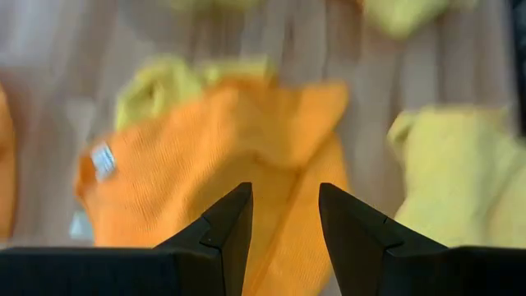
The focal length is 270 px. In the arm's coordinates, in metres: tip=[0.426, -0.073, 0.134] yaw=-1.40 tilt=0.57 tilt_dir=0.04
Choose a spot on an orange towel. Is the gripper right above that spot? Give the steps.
Orange towel: at (251, 135)
Where the gripper would land: (266, 203)
Offset right in the picture ≈ -0.013 m
Offset up in the picture ≈ 0.052 m
Picture right, in the arm's axes = (cos(yaw), sin(yaw)) = (cos(-1.40), sin(-1.40)) = (0.170, -0.985)
Picture up, in the arm's axes = (-sin(yaw), cos(yaw)) = (0.985, 0.170)
Move = offset right · picture right + offset up · picture up = -0.013 · (0.170, -0.985) + 0.052 · (0.985, 0.170) = (0.049, 0.022) m
Goal = tip + move = (0.426, -0.073) + (0.049, 0.022) = (0.475, -0.051) m
Distance to move = √(0.049² + 0.022²) = 0.054 m
Lined up (within 0.02 m)? 0.054 ≥ 0.02, so no
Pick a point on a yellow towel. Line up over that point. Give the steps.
Yellow towel: at (463, 159)
Where the gripper would land: (266, 203)
Offset right in the picture ≈ 0.156 m
Offset up in the picture ≈ 0.032 m
Picture right, in the arm's axes = (cos(yaw), sin(yaw)) = (cos(-1.40), sin(-1.40)) = (0.170, -0.985)
Picture up, in the arm's axes = (-sin(yaw), cos(yaw)) = (0.985, 0.170)
Move = offset right · picture right + offset up · picture up = 0.156 · (0.170, -0.985) + 0.032 · (0.985, 0.170) = (0.058, -0.148) m
Goal = tip + move = (0.426, -0.073) + (0.058, -0.148) = (0.484, -0.221) m
Distance to move = √(0.058² + (-0.148)²) = 0.159 m
Lined up already (within 0.02 m)? 0.159 ≥ 0.02, so no
